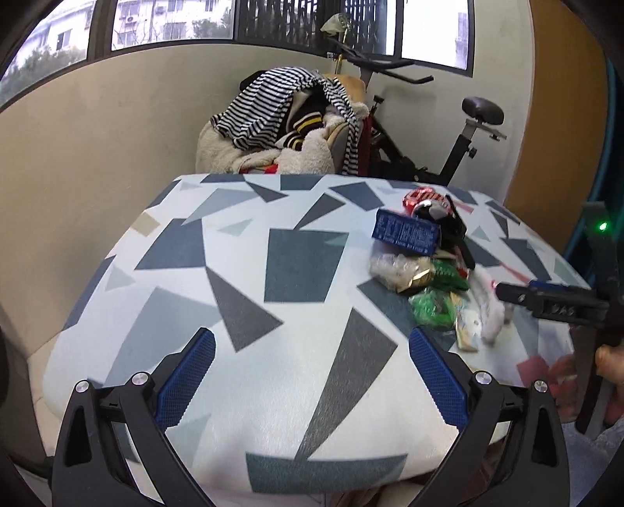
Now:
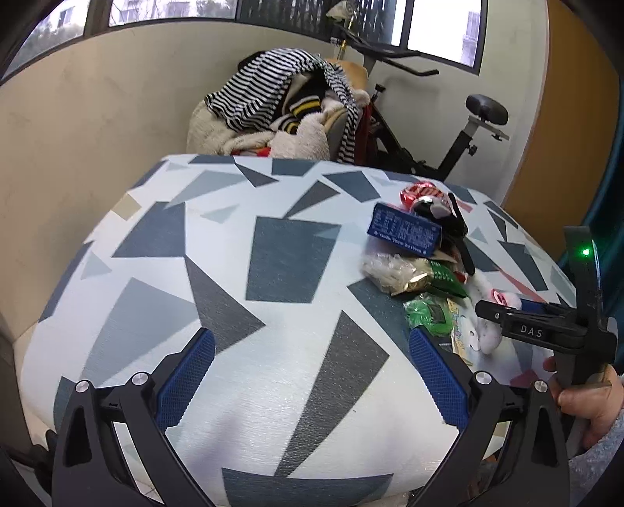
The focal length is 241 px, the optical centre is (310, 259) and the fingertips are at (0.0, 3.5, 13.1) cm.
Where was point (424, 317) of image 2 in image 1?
[429, 308]
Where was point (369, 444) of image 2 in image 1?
[383, 426]
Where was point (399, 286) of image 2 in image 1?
[404, 283]
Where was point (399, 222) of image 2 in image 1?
[400, 225]
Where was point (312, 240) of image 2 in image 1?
[323, 247]
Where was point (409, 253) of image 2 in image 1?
[412, 253]
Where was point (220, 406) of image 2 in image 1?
[244, 397]
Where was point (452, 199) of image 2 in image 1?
[450, 201]
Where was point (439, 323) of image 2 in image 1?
[443, 314]
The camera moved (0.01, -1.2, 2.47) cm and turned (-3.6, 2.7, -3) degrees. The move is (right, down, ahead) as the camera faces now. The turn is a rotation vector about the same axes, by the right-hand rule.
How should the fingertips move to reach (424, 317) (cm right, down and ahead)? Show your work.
Match in image 1: (429, 308)
Lens distortion: significant, but it mostly cancels in the depth
Corrected for the turn = (429, 308) rotated by (3.6, -2.7, 3) degrees = (412, 297)
Disparity in y = 297 - 317 = -20 px
Pixels from centre = 297 - 259 = 38 px
Depth = (focal length · move down - pixels from centre · move ahead) / disparity = (241 · (-1.2) - 38 · 2.47) / (-20) = (-289.2 - 93.86) / (-20) = -383.06 / (-20) = 19.2 cm
Right of the camera ≈ 10.2 cm
Down from the camera ≈ 5.1 cm
From the fingertips = (right, down, depth) - fingertips = (10.2, 5.1, 19.2) - (0.0, 3.5, 13.1) = (10.2, 1.6, 6.1) cm
Between the fingers? no
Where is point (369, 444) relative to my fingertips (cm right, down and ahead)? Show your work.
Match in image 1: (383, 426)
Lens distortion: too large to triangulate
Depth ≈ 13.2 cm
Right of the camera ≈ 4.3 cm
Down from the camera ≈ 13.4 cm
From the fingertips = (right, down, depth) - fingertips = (4.3, 13.4, 13.2) - (0.0, 3.5, 13.1) = (4.3, 9.9, 0.1) cm
Between the fingers? no
